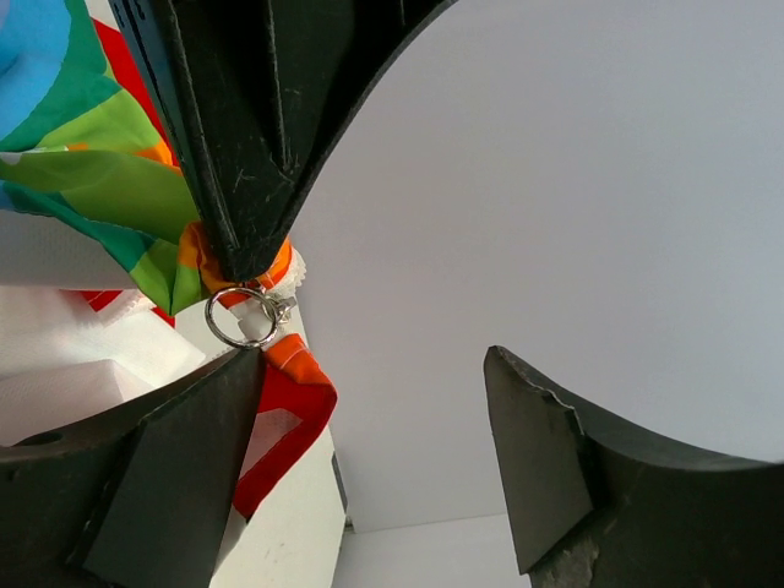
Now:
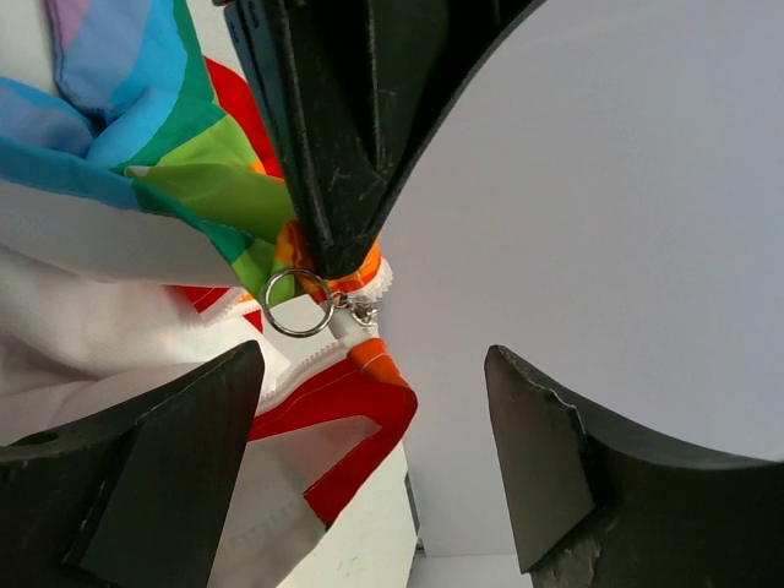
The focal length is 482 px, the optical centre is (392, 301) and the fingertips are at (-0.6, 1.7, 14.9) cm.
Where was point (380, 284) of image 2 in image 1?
[293, 279]
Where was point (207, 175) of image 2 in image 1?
[95, 164]
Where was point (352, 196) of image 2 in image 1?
[258, 198]
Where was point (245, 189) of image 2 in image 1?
[140, 182]
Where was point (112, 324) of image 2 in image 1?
out of view
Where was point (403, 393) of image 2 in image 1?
[323, 388]
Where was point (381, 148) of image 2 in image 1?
[287, 149]
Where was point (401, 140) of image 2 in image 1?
[307, 141]
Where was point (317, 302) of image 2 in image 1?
[226, 306]
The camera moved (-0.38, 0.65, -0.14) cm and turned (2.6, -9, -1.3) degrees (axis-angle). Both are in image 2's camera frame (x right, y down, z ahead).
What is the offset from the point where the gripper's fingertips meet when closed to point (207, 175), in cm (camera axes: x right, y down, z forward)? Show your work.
Same point in image 1: (95, 164)
Lens distortion: small
Corrected for the turn = (95, 164) rotated by (-2.6, 9, 1.3) degrees = (196, 192)
Shift in y = 192 - 175 = 17 px
Pixels from centre = 192 - 301 = -109 px
Depth = (focal length * move down - pixels from centre * move ahead) / shift = (482 * 0.65 - (-109) * (-0.14)) / 17 = (313.3 - 15.26) / 17 = 298.04 / 17 = 17.5 cm
Right of the camera = (x - centre x) * depth / focal length = (207 - 392) * 17.5 / 482 = -6.7 cm
Down from the camera = (y - centre y) * depth / focal length = (175 - 301) * 17.5 / 482 = -4.6 cm
Offset = (right, down, depth) - fingertips = (-6.7, -4.6, 17.5) - (-0.6, 1.7, 14.9) = (-6.1, -6.3, 2.6) cm
Between the fingers? no
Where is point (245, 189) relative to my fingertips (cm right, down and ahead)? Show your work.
Same point in image 1: (140, 182)
Lens distortion: small
Corrected for the turn = (140, 182) rotated by (-2.6, 9, 1.3) degrees = (234, 207)
Shift in y = 207 - 189 = 18 px
Pixels from centre = 207 - 301 = -94 px
Depth = (focal length * move down - pixels from centre * move ahead) / shift = (482 * 0.65 - (-94) * (-0.14)) / 18 = (313.3 - 13.16) / 18 = 300.14 / 18 = 16.7 cm
Right of the camera = (x - centre x) * depth / focal length = (245 - 392) * 16.7 / 482 = -5.1 cm
Down from the camera = (y - centre y) * depth / focal length = (189 - 301) * 16.7 / 482 = -3.9 cm
Offset = (right, down, depth) - fingertips = (-5.1, -3.9, 16.7) - (-0.6, 1.7, 14.9) = (-4.5, -5.6, 1.8) cm
Between the fingers? no
